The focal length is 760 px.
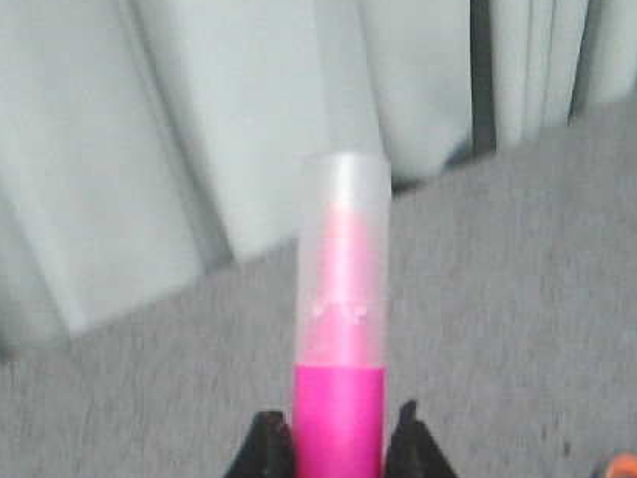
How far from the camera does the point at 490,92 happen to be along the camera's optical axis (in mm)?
612

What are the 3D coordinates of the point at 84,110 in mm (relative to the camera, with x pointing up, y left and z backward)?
(66, 121, -403)

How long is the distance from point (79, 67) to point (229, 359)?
178 millimetres

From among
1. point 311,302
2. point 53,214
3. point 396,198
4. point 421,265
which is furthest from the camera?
point 396,198

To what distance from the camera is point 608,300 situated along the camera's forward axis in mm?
457

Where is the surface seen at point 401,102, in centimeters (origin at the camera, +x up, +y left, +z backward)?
(10.0, -6.1, -56.3)

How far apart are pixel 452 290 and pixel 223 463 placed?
180mm

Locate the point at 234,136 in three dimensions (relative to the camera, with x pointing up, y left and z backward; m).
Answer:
(0.062, 0.051, -0.464)

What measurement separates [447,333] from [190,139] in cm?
19.5

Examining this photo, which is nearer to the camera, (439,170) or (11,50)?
(11,50)

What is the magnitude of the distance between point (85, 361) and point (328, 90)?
215 millimetres

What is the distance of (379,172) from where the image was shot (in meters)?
0.116

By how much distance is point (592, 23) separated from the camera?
627 mm

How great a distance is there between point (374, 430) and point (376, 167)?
3.9 cm

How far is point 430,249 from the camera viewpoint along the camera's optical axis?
508mm

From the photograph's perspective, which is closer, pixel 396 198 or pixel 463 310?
pixel 463 310

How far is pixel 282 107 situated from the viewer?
0.462m

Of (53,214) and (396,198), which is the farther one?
(396,198)

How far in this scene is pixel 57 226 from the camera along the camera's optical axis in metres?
0.424

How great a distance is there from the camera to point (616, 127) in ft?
1.986

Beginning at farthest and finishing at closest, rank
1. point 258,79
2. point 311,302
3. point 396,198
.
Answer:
point 396,198 > point 258,79 > point 311,302

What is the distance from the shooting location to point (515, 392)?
0.408m

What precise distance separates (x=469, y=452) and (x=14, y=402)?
24.9cm
